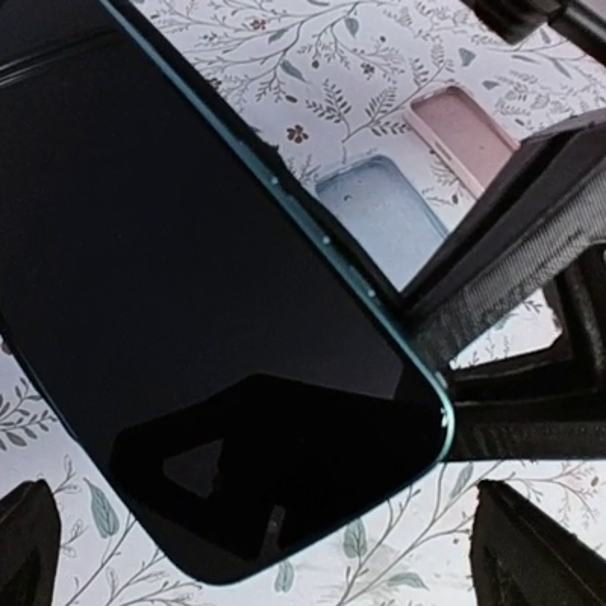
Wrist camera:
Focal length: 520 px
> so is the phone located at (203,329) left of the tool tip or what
Yep
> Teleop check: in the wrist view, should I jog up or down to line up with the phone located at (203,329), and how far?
Up: 3.4 cm
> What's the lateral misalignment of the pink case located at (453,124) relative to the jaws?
Right: 15.8 cm
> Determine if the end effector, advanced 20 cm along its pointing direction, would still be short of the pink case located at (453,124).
Yep
